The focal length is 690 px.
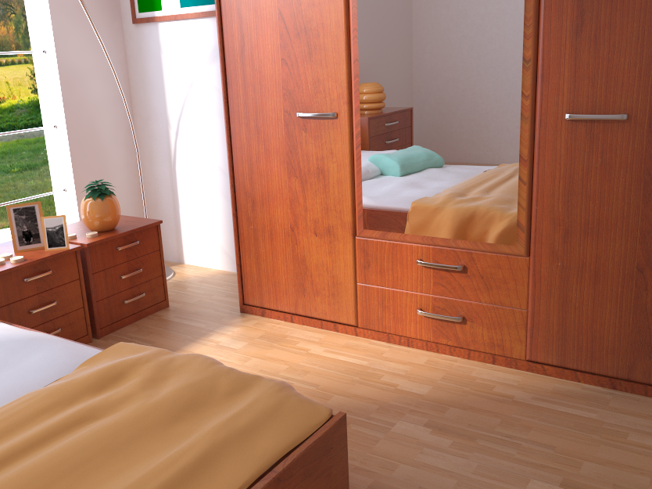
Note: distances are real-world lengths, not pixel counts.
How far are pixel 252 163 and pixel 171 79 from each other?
1.04m

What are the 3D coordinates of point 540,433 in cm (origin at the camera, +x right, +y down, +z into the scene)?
(65, 57, 212)

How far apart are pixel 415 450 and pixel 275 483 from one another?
72 cm

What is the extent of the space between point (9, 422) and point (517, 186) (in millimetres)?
1691

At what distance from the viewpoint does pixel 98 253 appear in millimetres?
2901

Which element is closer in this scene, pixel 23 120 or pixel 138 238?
pixel 138 238

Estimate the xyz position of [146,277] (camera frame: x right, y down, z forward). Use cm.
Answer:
(-82, 15, 315)

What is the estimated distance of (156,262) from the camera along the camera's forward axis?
320 cm

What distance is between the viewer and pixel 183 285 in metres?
3.58

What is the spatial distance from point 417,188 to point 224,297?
1266mm

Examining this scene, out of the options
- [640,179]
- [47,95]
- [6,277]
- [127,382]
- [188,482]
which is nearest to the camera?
[188,482]

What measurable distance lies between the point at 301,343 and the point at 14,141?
3.39 meters

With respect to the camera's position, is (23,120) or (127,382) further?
(23,120)

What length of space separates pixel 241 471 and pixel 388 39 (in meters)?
1.62

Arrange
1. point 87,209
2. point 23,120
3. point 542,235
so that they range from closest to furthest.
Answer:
1. point 542,235
2. point 87,209
3. point 23,120

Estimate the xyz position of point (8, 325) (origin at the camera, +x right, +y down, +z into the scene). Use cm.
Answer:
(-108, 28, 231)

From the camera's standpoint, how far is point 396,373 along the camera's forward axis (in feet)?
8.31

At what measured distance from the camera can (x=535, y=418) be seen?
2201mm

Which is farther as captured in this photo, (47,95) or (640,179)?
(47,95)

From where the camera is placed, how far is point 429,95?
2.44 m

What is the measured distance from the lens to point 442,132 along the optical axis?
245 centimetres

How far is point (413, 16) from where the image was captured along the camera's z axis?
2393 millimetres

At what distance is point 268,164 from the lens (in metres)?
2.89
